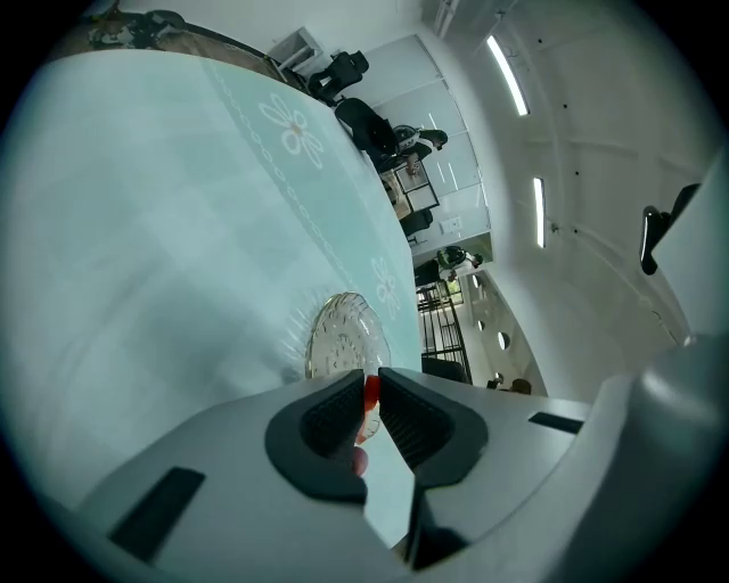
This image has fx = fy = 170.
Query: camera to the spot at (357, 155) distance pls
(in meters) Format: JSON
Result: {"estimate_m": 0.547}
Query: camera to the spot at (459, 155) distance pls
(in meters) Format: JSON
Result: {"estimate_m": 2.591}
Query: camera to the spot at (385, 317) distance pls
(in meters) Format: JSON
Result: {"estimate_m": 0.351}
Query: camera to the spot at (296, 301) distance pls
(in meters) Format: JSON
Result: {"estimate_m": 0.160}
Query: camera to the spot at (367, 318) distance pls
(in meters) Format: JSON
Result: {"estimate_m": 0.249}
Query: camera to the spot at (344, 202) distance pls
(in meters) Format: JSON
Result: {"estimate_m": 0.327}
